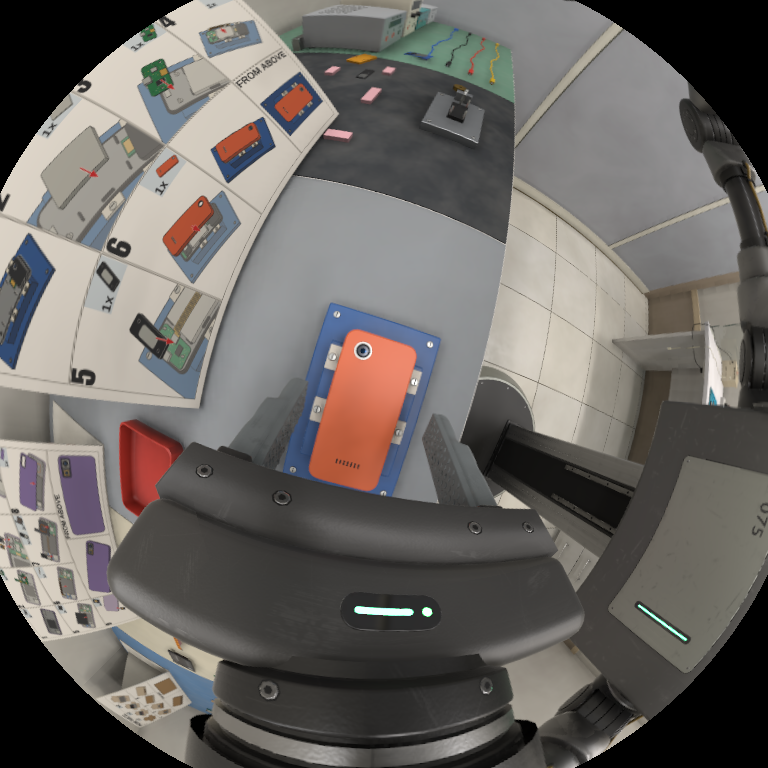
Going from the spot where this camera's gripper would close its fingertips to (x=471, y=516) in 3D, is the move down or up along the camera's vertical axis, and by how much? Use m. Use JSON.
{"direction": "down", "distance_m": 0.021}

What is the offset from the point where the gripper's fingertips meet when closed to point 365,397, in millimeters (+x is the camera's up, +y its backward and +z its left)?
(6, -46, 5)

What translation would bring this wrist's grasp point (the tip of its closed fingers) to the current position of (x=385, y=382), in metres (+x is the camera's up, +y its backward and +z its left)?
(0.018, -0.048, -0.011)

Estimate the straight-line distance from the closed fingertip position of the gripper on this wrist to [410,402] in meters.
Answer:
0.072

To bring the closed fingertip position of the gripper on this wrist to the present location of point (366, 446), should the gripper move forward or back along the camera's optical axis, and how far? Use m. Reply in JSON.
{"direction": "forward", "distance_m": 0.048}

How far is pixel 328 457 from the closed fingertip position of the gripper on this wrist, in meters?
0.070

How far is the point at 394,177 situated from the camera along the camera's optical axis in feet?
0.770

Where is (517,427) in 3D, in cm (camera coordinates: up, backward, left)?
(-14.9, -79.6, -45.7)

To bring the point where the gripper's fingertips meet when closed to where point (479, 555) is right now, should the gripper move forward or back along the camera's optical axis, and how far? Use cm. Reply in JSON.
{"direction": "back", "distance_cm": 10.0}

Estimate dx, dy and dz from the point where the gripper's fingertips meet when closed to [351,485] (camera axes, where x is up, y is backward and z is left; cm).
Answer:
(-6.7, -4.7, 1.7)

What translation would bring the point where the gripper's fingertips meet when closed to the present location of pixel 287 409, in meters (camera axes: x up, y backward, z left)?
(0.005, 0.042, 0.034)

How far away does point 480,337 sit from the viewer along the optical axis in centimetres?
25.4

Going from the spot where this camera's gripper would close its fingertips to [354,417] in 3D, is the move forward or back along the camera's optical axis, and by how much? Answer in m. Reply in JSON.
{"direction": "forward", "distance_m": 0.046}

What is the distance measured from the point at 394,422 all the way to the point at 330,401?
2.06 inches

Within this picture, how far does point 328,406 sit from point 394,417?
0.052m

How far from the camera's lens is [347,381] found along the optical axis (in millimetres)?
196

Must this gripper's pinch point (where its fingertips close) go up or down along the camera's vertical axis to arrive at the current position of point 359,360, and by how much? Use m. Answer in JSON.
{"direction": "up", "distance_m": 0.034}

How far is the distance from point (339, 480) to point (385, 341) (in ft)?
0.384

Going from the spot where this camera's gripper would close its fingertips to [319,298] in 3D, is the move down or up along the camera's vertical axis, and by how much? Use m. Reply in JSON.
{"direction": "up", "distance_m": 0.098}

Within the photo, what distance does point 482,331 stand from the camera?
25.4 centimetres
